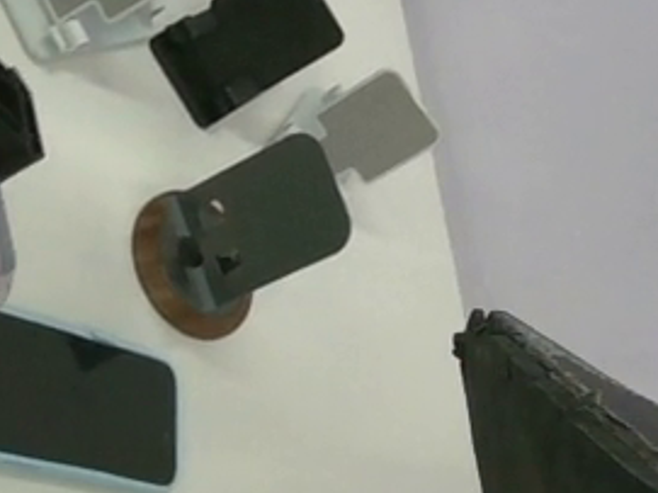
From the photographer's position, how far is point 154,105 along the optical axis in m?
0.653

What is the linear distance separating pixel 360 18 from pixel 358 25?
13 mm

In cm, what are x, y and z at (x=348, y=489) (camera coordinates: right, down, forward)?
(1.0, 15.3, 67.1)

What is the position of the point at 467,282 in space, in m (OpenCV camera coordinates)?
(0.110, 0.029, 0.874)

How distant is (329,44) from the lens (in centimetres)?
65.6

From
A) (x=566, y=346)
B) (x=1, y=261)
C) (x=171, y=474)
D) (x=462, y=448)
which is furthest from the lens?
(x=566, y=346)

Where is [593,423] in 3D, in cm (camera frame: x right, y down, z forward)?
(2.5, 1.7, 10.3)

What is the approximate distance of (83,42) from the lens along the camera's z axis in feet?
1.943

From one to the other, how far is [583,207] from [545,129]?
75mm

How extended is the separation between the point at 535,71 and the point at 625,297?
0.205m

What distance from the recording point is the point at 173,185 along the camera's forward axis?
0.643 meters

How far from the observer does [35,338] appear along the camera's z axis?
20.07 inches

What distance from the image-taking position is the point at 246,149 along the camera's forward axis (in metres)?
0.710

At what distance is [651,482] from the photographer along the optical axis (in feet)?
0.293

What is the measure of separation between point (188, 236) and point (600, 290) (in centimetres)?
35.5

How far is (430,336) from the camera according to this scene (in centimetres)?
80.5

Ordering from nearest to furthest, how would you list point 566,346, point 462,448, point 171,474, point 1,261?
point 1,261
point 171,474
point 462,448
point 566,346

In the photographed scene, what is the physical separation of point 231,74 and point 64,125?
0.133 metres

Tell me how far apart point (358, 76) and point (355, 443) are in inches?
12.36

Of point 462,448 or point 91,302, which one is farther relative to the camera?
point 462,448

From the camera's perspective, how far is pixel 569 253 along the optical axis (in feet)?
2.703

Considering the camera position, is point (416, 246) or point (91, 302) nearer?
point (91, 302)
